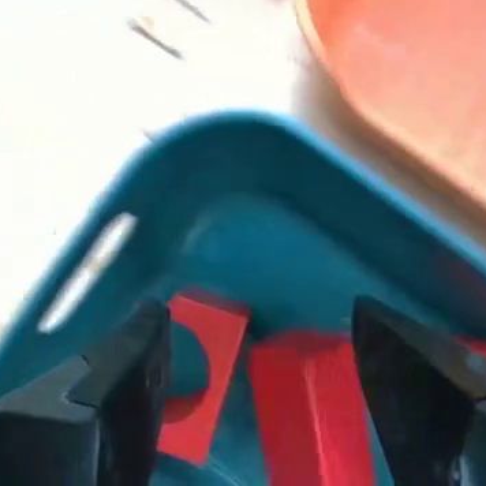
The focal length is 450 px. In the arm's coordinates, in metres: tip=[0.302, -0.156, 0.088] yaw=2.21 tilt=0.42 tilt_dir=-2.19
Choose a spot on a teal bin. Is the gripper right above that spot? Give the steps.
Teal bin: at (273, 225)
Spot straight below the gripper: (269, 296)
Gap right in the picture ≈ 0.003 m
Gap up in the picture ≈ 0.030 m
Picture right, in the arm's axes = (cos(yaw), sin(yaw)) = (cos(2.21), sin(2.21)) = (-0.597, 0.803)
Picture up, in the arm's axes = (-sin(yaw), cos(yaw)) = (-0.803, -0.597)
Move = gap right × picture right + gap up × picture up = 0.003 × (-0.597, 0.803) + 0.030 × (-0.803, -0.597) = (-0.026, -0.016) m
New position = tip + move = (0.302, -0.156) + (-0.026, -0.016) = (0.276, -0.172) m
Length of the move = √((-0.026)² + (-0.016)²) = 0.031 m
Lined up (within 0.02 m)? 0.031 ≥ 0.02, so no
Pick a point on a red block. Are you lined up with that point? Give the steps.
Red block: at (310, 403)
Spot straight below the gripper: (269, 296)
Gap right in the picture ≈ 0.015 m
Gap up in the picture ≈ -0.031 m
Picture right, in the arm's axes = (cos(yaw), sin(yaw)) = (cos(2.21), sin(2.21)) = (-0.597, 0.803)
Picture up, in the arm's axes = (-sin(yaw), cos(yaw)) = (-0.803, -0.597)
Move = gap right × picture right + gap up × picture up = 0.015 × (-0.597, 0.803) + (-0.031) × (-0.803, -0.597) = (0.016, 0.031) m
New position = tip + move = (0.302, -0.156) + (0.016, 0.031) = (0.318, -0.125) m
Length of the move = √(0.016² + 0.031²) = 0.035 m
Lined up (within 0.02 m)? 0.035 ≥ 0.02, so no
